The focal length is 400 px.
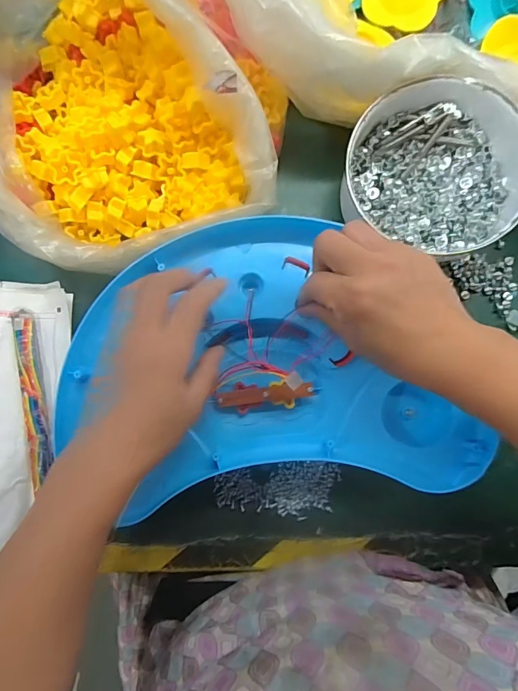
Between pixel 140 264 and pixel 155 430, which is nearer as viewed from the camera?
pixel 155 430

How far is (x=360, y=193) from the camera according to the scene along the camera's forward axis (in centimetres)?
36.8

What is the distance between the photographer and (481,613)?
0.234 metres

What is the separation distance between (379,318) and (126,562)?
11.70 inches

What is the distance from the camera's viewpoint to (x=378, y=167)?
369mm

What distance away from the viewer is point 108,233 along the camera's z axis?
1.168 ft

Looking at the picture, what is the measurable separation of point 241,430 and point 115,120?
0.886ft

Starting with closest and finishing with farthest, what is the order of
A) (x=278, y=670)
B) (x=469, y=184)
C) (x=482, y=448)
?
(x=278, y=670)
(x=482, y=448)
(x=469, y=184)

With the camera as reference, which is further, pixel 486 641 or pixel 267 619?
pixel 267 619

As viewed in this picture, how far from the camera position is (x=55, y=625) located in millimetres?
231

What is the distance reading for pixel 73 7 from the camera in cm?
34.5

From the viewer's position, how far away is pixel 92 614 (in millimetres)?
412

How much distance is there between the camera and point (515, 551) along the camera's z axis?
357 millimetres

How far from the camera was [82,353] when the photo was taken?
0.311 m

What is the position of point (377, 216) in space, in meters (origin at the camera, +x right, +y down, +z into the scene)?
(0.102, -0.112, 0.367)

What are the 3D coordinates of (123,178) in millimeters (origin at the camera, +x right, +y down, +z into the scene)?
(-118, -142, 343)

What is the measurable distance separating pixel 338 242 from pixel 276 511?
0.745ft

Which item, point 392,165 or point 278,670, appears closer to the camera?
point 278,670

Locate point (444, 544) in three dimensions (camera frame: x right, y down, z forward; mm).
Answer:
(157, 171, 346)

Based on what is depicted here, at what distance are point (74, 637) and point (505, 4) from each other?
61.3cm

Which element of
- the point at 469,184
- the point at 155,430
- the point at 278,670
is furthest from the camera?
the point at 469,184

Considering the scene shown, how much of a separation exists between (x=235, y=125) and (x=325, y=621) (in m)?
0.348

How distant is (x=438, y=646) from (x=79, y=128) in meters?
0.422
